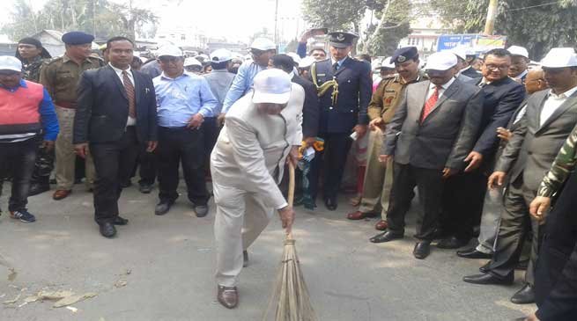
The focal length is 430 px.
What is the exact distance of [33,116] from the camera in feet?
13.8

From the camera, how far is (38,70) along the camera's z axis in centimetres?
546

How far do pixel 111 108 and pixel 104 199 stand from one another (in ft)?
2.88

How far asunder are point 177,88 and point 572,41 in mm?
23664

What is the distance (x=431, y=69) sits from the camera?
140 inches

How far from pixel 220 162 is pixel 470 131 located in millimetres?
2089

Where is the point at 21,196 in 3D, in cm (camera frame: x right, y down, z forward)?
(-271, 37, 439)

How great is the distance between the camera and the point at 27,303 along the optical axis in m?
2.98

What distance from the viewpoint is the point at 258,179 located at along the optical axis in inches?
110

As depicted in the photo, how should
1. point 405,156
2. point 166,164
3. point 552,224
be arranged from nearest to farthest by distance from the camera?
1. point 552,224
2. point 405,156
3. point 166,164

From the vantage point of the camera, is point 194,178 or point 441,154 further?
point 194,178

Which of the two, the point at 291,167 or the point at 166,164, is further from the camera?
the point at 166,164

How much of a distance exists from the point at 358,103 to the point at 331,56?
2.05 ft

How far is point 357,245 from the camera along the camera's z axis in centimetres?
414

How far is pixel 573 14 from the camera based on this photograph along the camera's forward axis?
21156 mm

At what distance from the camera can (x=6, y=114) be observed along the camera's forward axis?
4035 mm

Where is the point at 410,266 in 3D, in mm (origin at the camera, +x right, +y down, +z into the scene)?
(1052, 915, 3744)

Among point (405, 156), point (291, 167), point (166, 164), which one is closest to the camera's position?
point (291, 167)

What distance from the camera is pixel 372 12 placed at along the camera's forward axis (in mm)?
29078

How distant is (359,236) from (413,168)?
93 centimetres

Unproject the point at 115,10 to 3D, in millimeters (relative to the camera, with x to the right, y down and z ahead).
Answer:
(-17511, -15277, 43875)

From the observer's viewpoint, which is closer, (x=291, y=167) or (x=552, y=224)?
(x=552, y=224)

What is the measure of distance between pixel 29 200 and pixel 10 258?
5.23ft
